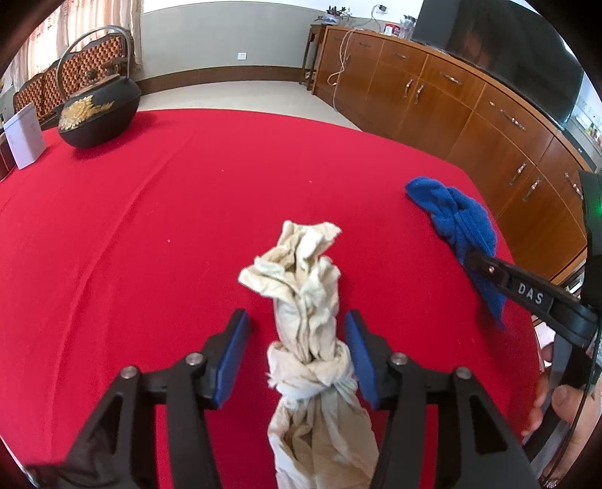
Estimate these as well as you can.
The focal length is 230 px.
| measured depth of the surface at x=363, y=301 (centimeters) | 14.2 |
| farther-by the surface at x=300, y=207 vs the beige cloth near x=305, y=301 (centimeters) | 7.8 |
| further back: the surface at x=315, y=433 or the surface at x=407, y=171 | surface at x=407, y=171 |
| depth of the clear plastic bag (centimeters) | Can't see any clear plastic bag. |
